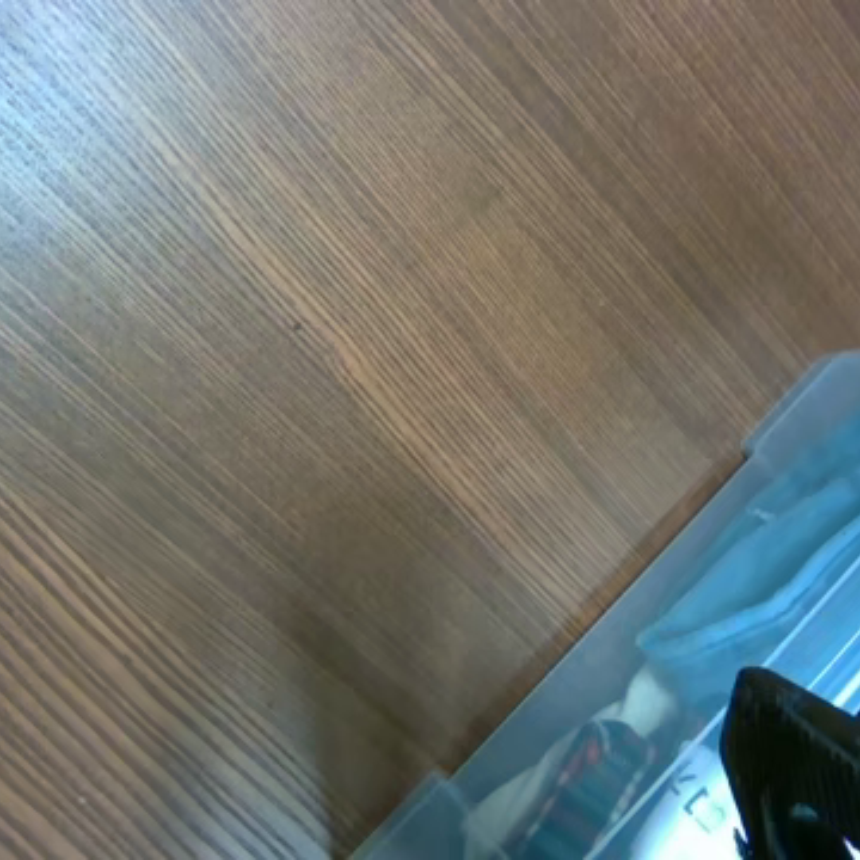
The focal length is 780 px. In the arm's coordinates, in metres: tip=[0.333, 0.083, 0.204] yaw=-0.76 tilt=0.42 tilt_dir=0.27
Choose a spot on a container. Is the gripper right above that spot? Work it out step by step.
Container: at (839, 636)
Going straight down, the gripper lands at: (229, 463)
Offset right in the image ~ 0.169 m
Offset up in the image ~ -0.038 m
Image right, in the arm's axes = (cos(yaw), sin(yaw)) = (cos(-0.76), sin(-0.76)) = (0.725, -0.689)
Image up, in the arm's axes = (-sin(yaw), cos(yaw)) = (0.689, 0.725)
Move = offset right * image right + offset up * image up = 0.169 * (0.725, -0.689) + (-0.038) * (0.689, 0.725) = (0.096, -0.144) m
Target = tip + move = (0.333, 0.083) + (0.096, -0.144) = (0.429, -0.061) m
Distance to move = sqrt(0.096**2 + (-0.144)**2) = 0.173 m
Lined up (within 0.02 m)? 0.173 >= 0.02, so no
